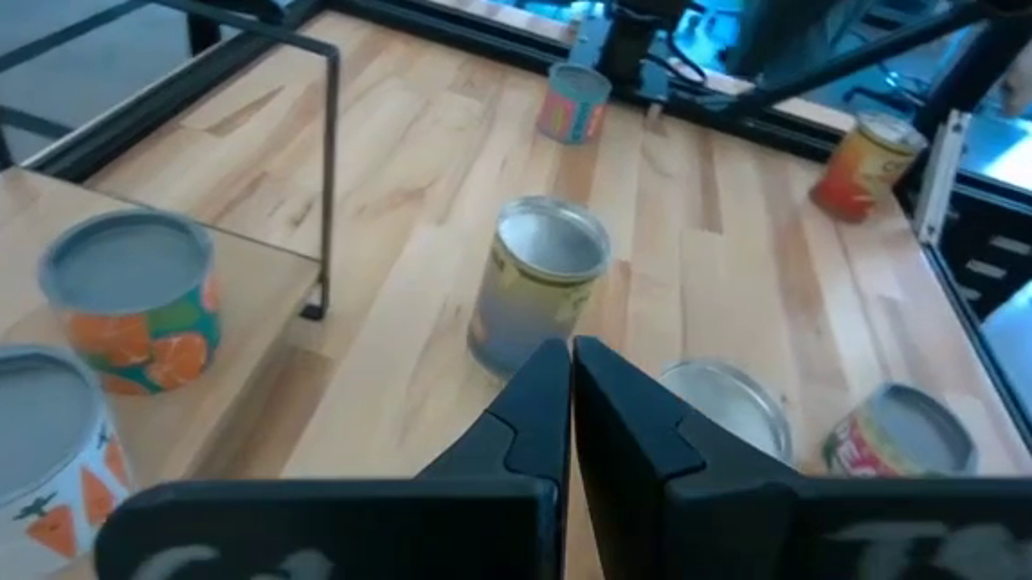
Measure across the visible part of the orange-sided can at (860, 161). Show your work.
Actual size ≈ 6.6 cm
Edge pixels: (839, 144), (890, 186)
Size in the image = sqrt((890 - 839)^2 + (186 - 144)^2) = 66 px
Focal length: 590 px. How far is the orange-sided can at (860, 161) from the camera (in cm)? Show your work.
Distance = focal length * actual size / size in the image = 590 * 6.6 / 66 = 59.0 cm
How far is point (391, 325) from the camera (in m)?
0.384
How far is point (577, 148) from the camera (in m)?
0.604
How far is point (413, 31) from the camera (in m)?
0.706
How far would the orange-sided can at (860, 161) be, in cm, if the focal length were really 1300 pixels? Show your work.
Distance = focal length * actual size / size in the image = 1300 * 6.6 / 66 = 130.0 cm
